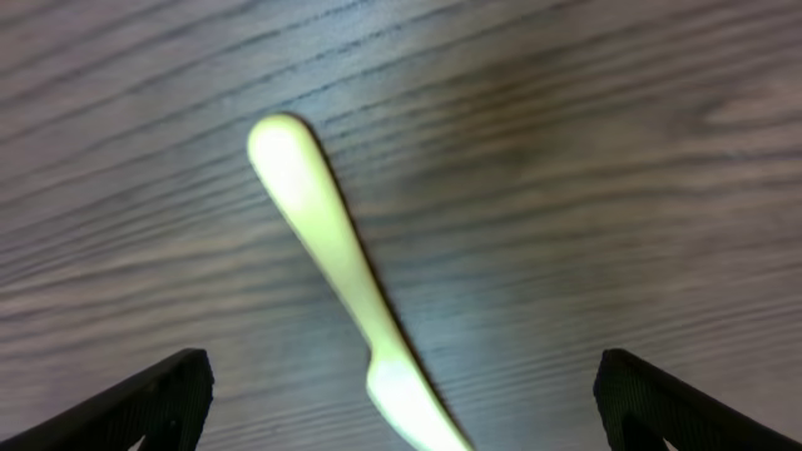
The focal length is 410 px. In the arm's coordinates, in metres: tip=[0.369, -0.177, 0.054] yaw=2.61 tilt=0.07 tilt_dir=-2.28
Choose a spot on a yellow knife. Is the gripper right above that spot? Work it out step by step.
Yellow knife: at (285, 155)
Going straight down, the gripper lands at: (395, 259)
Gap right in the picture ≈ -0.037 m
Gap up in the picture ≈ 0.040 m
Picture right, in the arm's axes = (cos(yaw), sin(yaw)) = (cos(2.61), sin(2.61)) = (-0.862, 0.507)
Picture up, in the arm's axes = (-sin(yaw), cos(yaw)) = (-0.507, -0.862)
Move = gap right * picture right + gap up * picture up = -0.037 * (-0.862, 0.507) + 0.040 * (-0.507, -0.862) = (0.012, -0.053) m
New position = tip + move = (0.369, -0.177) + (0.012, -0.053) = (0.381, -0.230) m
Length of the move = sqrt(0.012^2 + (-0.053)^2) = 0.054 m
Lined up (within 0.02 m)? 0.054 >= 0.02, so no
